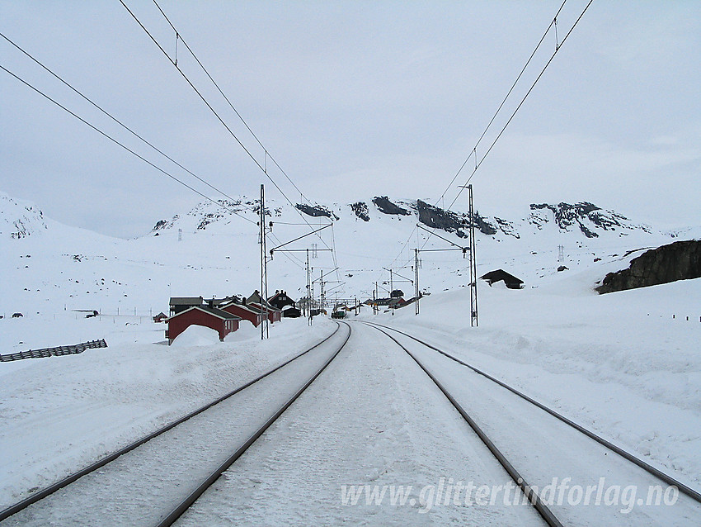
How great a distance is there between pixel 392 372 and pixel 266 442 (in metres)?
9.42

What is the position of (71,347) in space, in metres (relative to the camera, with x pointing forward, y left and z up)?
(43.31, 23.40, -7.02)

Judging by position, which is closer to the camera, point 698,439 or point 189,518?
point 189,518

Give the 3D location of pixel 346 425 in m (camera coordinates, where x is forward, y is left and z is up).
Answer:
(10.23, 0.07, -3.21)

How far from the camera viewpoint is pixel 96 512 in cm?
618

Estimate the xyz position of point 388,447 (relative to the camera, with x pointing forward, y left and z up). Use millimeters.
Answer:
(8562, -622, -3041)

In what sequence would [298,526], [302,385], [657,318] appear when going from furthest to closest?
[657,318] > [302,385] > [298,526]

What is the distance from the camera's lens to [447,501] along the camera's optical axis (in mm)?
6242

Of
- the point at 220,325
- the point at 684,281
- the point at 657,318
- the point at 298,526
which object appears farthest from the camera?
the point at 220,325

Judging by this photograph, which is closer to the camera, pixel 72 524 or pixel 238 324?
pixel 72 524

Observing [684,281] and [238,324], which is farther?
[238,324]

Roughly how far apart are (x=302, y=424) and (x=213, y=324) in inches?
1885

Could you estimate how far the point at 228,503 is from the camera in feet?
20.7

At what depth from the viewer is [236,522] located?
5766 millimetres

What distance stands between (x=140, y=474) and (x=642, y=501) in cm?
677

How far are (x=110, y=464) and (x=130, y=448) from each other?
0.73 metres

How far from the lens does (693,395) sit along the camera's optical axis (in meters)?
10.1

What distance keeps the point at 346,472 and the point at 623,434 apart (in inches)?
213

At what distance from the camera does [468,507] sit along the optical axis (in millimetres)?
6102

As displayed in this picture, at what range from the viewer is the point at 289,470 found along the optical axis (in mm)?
7551

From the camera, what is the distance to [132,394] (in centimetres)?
1379

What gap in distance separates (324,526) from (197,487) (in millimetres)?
2004

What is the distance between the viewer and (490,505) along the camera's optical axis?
618cm
